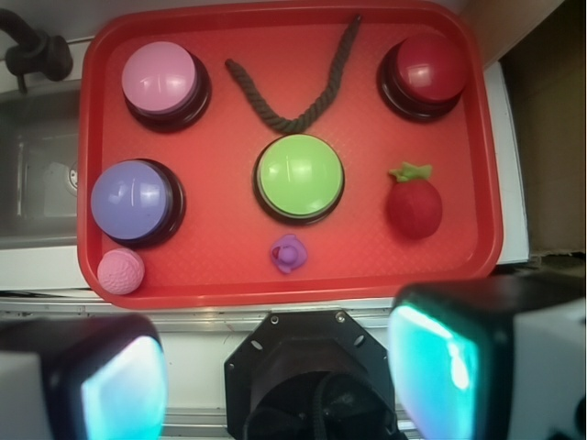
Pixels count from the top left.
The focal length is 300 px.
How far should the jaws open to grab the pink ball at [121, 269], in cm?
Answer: 4 cm
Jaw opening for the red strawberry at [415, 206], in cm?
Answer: 5 cm
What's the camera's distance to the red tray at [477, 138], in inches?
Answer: 12 in
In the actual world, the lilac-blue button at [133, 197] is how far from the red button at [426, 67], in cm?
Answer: 30 cm
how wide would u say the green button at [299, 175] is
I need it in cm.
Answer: 8 cm
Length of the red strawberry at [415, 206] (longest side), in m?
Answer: 0.07 m
